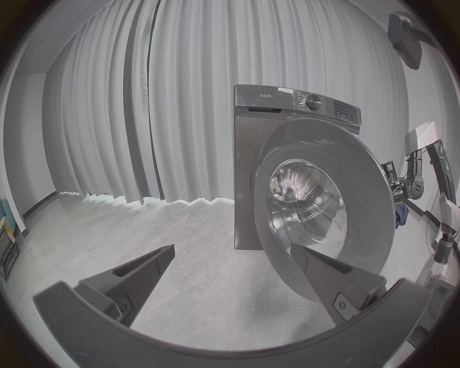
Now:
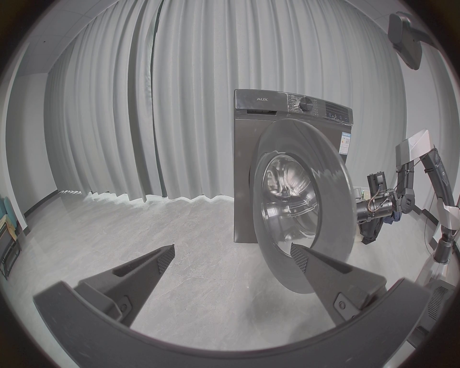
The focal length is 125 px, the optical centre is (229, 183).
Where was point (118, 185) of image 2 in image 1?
[115, 187]
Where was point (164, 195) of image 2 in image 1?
[162, 198]
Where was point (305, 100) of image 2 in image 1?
[312, 97]
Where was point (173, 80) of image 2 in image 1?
[170, 78]
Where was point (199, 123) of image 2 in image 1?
[197, 123]
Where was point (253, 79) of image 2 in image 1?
[253, 76]
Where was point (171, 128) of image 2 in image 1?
[168, 128]
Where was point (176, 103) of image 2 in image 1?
[173, 102]
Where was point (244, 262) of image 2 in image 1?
[245, 271]
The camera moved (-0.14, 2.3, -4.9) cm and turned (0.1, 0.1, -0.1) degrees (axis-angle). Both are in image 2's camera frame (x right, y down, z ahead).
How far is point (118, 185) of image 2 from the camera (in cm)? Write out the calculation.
Match in image 1: (115, 187)
Lens distortion: too large to triangulate
Depth by eye: about 112.6 cm
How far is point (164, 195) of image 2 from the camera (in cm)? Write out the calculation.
Match in image 1: (162, 198)
Lens distortion: too large to triangulate
Depth by eye: about 128.5 cm
